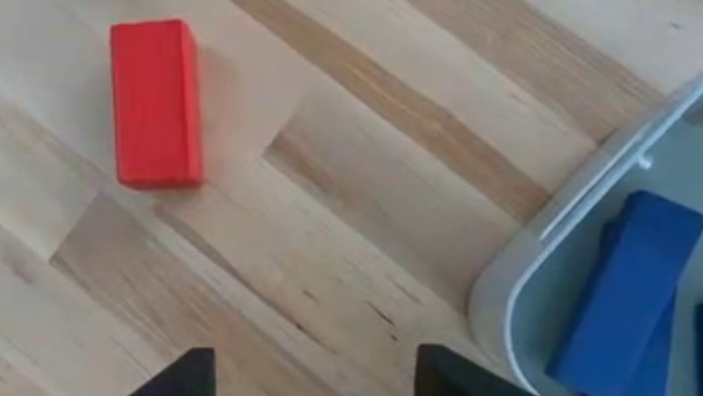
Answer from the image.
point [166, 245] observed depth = 26.9 cm
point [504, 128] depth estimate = 28.6 cm
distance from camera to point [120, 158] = 24.1 cm
